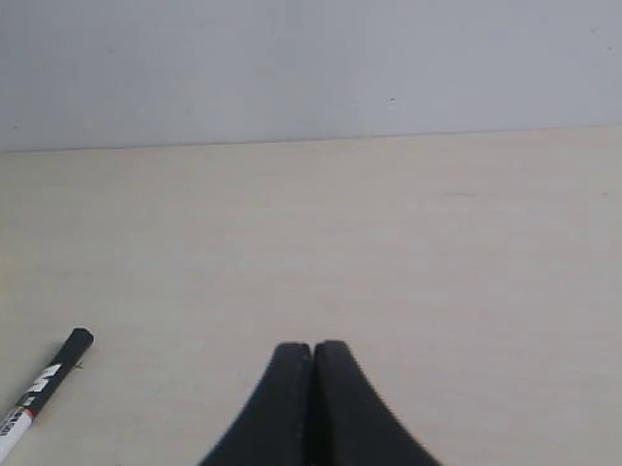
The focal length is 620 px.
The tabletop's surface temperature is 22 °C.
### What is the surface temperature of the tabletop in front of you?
The tabletop's surface temperature is 22 °C.

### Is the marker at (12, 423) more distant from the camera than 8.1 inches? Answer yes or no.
Yes

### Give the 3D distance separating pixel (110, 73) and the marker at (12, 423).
Pixel (110, 73) and the marker at (12, 423) are 18.0 inches apart.

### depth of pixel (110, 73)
The z-distance from the camera to pixel (110, 73) is 27.8 inches.

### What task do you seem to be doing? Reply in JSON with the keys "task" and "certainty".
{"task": "possibly reaching for the marker to pick it up", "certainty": "low"}

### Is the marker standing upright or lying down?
The marker is lying down on its side.

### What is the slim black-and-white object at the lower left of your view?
It looks like a marker pen.

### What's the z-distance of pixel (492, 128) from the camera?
Pixel (492, 128) is at a depth of 25.4 inches.

